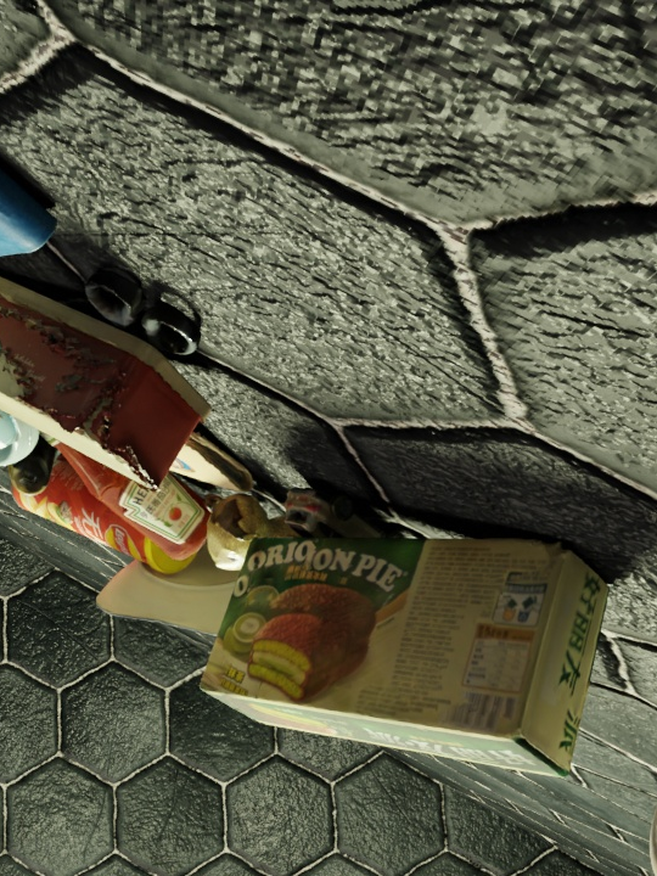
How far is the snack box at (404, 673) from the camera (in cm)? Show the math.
Edge pixels: (228, 601), (592, 668)
Real span across the line of sight ≈ 22.4 cm
Span in pixels = √((592 − 228)² + (668 − 601)²) = 370 px
Focal length ≈ 1120 px
Depth = focal length × real span ÷ span in pixels = 1120 × 22.4 ÷ 370 = 67.8 cm
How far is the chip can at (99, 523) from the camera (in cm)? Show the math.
Edge pixels: (18, 464), (175, 573)
Real span across the line of sight ≈ 18.8 cm
Span in pixels = √((175 − 18)² + (573 − 464)²) = 191 px
Depth = focal length × real span ÷ span in pixels = 1120 × 18.8 ÷ 191 = 110.2 cm
